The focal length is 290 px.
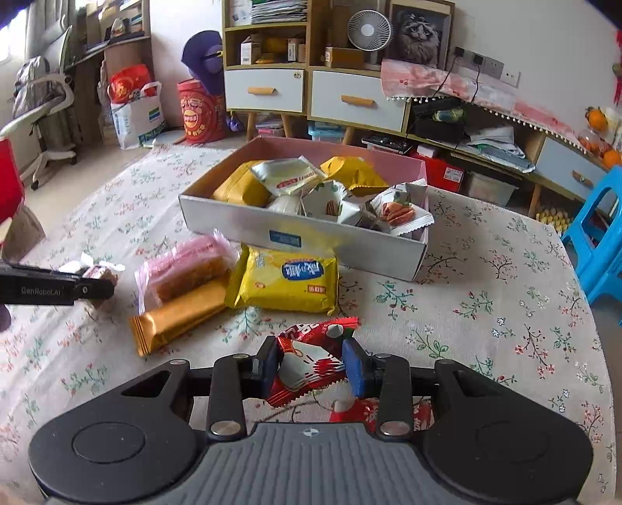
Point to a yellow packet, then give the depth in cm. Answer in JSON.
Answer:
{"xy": [286, 282], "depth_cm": 22.3}

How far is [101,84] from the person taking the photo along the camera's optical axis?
1.092 m

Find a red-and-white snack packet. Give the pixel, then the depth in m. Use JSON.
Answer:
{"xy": [311, 357], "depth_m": 0.132}

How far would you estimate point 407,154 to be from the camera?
3.359 feet

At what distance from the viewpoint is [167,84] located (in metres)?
1.315

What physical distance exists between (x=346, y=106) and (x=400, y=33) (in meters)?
0.452

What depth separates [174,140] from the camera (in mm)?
1339

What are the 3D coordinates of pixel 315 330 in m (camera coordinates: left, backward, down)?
(-0.002, -0.143, 0.028)

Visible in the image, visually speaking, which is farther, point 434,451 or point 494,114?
point 494,114

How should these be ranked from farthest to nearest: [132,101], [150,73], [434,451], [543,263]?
[150,73] → [132,101] → [543,263] → [434,451]

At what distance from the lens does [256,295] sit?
21.6 centimetres

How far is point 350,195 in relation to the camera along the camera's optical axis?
10.23 inches

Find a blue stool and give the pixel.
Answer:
(601, 241)

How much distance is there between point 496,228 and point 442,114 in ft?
2.356

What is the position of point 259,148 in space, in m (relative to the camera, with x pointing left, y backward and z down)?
(0.080, -0.402, -0.191)

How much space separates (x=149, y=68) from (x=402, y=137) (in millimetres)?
1623

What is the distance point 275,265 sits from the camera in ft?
0.765

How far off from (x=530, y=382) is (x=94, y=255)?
47.5 cm

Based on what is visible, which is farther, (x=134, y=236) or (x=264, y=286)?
(x=134, y=236)

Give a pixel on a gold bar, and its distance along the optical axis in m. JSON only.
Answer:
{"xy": [179, 315], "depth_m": 0.216}

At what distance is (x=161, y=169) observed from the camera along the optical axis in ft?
1.390
